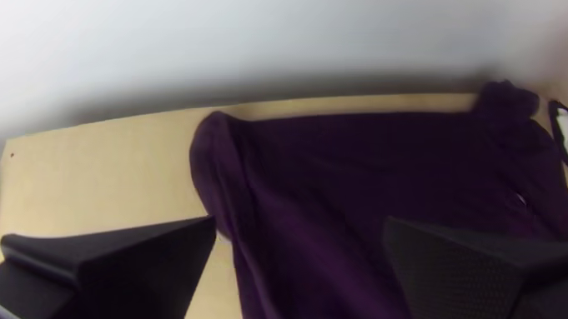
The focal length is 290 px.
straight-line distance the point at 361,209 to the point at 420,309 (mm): 211
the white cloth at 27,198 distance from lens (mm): no white cloth in view
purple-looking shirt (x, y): 369,197
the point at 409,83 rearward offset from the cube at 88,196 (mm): no cube in view
